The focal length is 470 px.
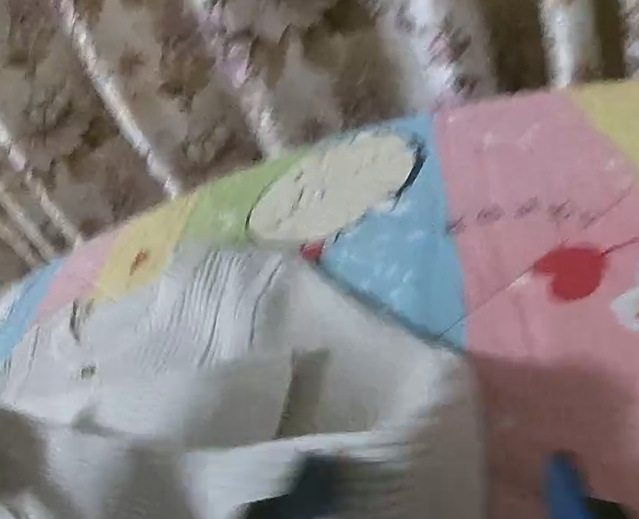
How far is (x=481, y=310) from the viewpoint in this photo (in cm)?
20.9

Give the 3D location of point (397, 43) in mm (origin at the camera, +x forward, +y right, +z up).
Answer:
(540, 81, 270)

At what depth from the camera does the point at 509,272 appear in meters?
0.220

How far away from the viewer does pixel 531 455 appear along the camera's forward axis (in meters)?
0.147

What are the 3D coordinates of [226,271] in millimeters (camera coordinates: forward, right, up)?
(305, -61, -6)

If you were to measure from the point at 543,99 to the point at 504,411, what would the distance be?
0.932 ft

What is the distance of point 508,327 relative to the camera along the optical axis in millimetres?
195

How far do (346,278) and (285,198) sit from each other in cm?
13.0

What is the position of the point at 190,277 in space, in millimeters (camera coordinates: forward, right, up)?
(316, -89, -10)

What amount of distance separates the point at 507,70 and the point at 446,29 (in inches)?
3.97

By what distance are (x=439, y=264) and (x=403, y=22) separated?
0.384 metres

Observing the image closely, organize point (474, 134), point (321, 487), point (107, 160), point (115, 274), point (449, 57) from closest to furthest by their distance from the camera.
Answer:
point (321, 487) < point (474, 134) < point (115, 274) < point (449, 57) < point (107, 160)

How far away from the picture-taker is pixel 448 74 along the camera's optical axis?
1.646 feet

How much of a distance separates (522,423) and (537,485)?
27 mm

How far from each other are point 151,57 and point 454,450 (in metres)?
0.670

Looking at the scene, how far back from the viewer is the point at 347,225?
0.310m

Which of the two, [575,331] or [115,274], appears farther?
[115,274]

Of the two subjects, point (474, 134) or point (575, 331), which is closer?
point (575, 331)

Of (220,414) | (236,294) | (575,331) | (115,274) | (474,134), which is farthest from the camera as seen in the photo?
(115,274)

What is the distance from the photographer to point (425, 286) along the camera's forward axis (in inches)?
9.31

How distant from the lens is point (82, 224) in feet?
2.456

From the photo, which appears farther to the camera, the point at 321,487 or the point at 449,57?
the point at 449,57

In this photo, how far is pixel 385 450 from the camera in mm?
117
